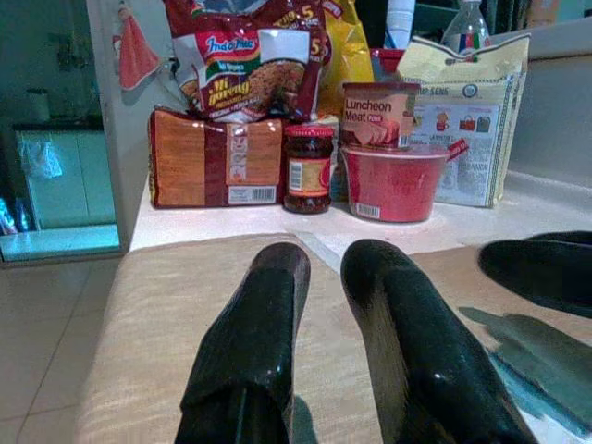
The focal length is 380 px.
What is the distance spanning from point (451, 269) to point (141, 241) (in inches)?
11.15

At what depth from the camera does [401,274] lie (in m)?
0.08

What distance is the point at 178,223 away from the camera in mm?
416

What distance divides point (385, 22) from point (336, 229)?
43.6 centimetres

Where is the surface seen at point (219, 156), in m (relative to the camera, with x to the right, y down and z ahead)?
(-0.094, -0.078, 0.455)

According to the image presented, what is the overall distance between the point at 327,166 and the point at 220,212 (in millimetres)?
142

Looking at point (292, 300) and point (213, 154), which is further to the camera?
point (213, 154)

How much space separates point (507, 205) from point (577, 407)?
383 mm

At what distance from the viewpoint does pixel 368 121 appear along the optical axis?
1.472ft

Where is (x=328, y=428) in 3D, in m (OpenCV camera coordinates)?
(0.013, 0.090, 0.163)

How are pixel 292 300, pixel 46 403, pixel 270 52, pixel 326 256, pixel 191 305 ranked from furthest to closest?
pixel 46 403, pixel 270 52, pixel 326 256, pixel 191 305, pixel 292 300

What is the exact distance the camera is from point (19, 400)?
980mm

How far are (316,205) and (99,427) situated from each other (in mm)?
332

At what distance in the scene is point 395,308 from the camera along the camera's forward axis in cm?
6.9

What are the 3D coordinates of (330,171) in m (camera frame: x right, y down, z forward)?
(0.042, -0.064, 0.484)

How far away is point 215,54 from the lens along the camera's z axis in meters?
0.42

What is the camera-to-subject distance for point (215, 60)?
42.7 centimetres

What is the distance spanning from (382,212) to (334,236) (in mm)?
74

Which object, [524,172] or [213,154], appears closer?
[213,154]

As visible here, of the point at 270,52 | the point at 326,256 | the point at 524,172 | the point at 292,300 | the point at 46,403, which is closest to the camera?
the point at 292,300

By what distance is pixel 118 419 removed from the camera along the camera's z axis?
16.7cm

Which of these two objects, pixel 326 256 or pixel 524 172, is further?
pixel 524 172

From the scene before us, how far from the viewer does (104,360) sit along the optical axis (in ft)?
0.67
